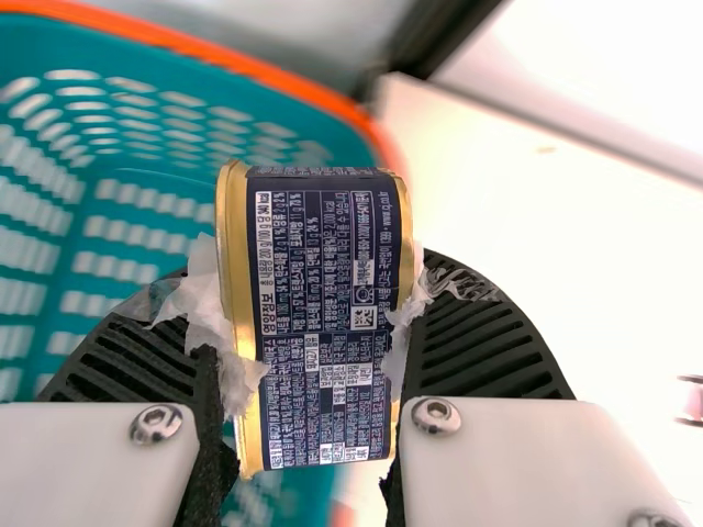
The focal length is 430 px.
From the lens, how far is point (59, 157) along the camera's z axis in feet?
1.137

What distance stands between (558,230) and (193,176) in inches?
14.07

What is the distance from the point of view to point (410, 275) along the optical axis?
10.7cm

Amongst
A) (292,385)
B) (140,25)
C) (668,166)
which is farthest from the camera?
(668,166)

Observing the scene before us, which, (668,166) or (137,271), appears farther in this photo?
(668,166)

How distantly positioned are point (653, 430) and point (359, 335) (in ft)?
1.493

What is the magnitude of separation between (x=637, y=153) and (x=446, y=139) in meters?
0.244

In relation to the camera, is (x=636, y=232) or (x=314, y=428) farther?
(x=636, y=232)

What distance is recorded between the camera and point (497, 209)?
1.261 feet

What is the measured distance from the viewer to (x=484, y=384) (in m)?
0.082

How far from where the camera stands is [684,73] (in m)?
0.388

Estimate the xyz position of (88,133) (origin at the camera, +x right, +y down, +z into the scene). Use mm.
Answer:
(-216, -101, 349)

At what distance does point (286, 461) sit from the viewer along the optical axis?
11.6cm

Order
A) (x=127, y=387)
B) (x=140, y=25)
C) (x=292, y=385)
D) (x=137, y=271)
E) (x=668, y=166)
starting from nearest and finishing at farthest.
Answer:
(x=127, y=387) < (x=292, y=385) < (x=140, y=25) < (x=137, y=271) < (x=668, y=166)

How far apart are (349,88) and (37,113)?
26.7 centimetres

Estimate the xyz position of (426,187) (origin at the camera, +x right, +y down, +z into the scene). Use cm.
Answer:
(6.4, -5.9, 36.3)

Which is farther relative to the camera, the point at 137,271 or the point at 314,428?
the point at 137,271

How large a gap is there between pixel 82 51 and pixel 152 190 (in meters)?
0.169

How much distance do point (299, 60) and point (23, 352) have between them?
0.351m

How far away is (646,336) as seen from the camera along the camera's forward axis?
16.87 inches

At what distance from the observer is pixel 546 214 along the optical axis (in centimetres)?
40.2

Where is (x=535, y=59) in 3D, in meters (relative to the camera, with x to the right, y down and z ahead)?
(0.174, -0.186, 0.401)

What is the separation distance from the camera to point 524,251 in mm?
390
